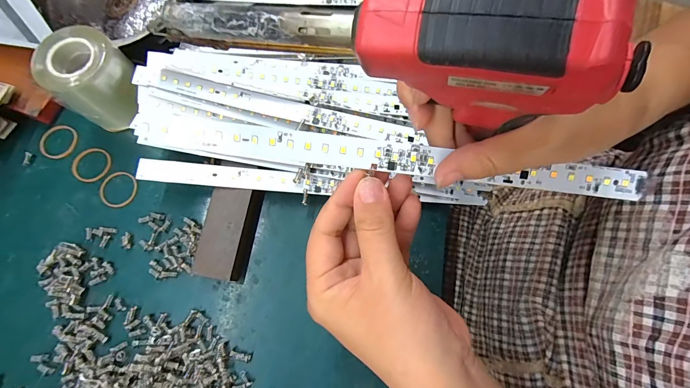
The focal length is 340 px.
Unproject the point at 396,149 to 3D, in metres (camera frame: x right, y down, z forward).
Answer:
(0.029, -0.025, 0.192)

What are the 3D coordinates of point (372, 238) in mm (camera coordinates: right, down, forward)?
(14, 23, 176)

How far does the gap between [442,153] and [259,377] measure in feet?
0.694

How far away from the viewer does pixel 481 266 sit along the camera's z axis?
0.350m

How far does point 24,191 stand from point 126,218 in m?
0.098

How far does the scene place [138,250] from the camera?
0.916 feet

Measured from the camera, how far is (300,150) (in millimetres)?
192

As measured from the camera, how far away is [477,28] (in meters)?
0.102

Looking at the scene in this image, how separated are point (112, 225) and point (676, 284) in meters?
0.383

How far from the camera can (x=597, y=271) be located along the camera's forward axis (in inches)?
8.92

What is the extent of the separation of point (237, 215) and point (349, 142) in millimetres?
126

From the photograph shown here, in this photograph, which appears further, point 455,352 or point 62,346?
point 62,346

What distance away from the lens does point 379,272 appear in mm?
170

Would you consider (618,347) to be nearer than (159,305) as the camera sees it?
Yes

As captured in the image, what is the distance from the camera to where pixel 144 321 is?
0.864ft

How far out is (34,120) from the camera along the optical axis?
0.308m

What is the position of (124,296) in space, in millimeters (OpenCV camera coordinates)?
(-176, 82, 270)

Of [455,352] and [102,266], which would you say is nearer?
[455,352]

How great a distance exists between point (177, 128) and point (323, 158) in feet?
0.272

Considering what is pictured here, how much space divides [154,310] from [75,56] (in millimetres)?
211

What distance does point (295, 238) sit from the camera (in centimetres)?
28.3
